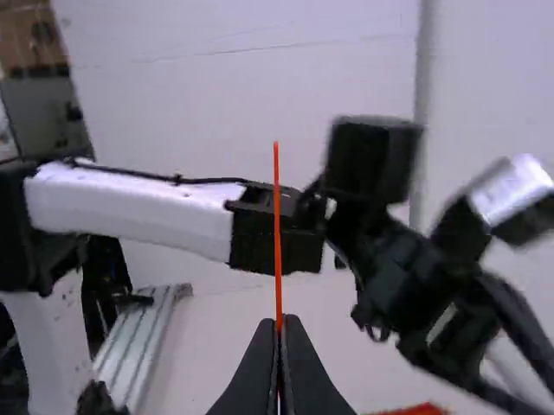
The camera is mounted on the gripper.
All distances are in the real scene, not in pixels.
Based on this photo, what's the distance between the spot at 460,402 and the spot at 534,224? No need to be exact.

Somewhere around 54 cm.

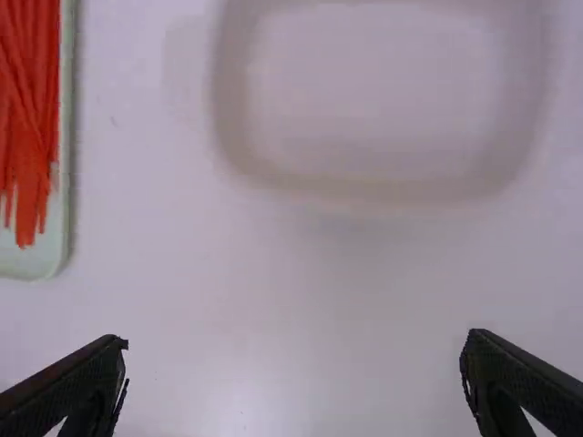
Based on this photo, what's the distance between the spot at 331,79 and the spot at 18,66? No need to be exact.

Somewhere around 22 cm.

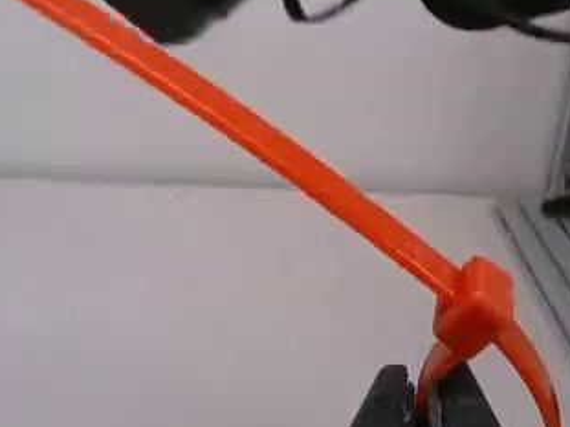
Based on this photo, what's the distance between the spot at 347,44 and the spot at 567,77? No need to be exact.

Somewhere around 29 cm.

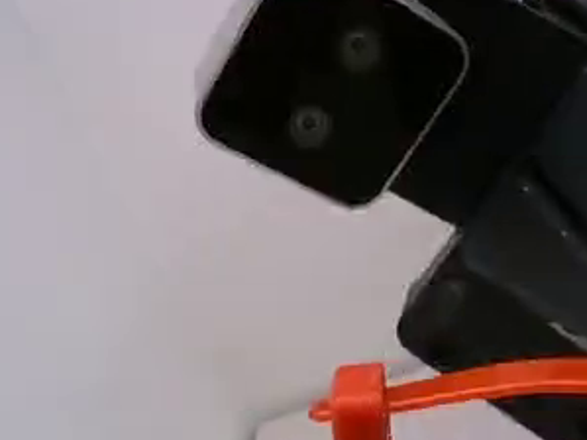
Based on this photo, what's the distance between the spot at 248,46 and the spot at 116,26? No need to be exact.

Somewhere around 78 cm.

